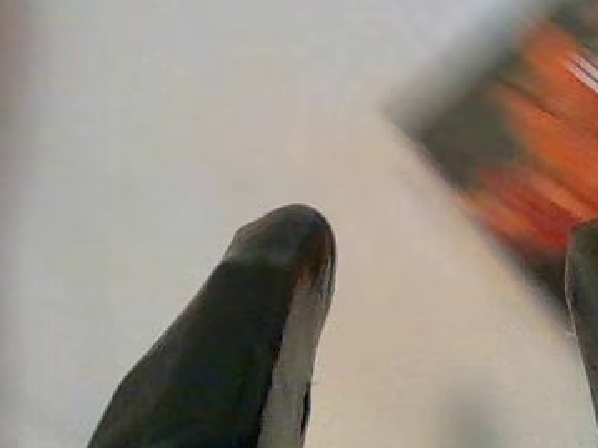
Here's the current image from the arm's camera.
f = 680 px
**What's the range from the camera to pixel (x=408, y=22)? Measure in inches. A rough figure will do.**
10 in.

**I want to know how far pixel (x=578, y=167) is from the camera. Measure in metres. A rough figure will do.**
0.17 m.

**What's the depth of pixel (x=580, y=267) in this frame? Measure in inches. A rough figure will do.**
4 in.

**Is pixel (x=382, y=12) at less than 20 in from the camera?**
Yep.

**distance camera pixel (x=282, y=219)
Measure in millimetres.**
100 mm.

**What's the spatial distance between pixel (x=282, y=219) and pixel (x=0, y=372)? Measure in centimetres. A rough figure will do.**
20 cm.

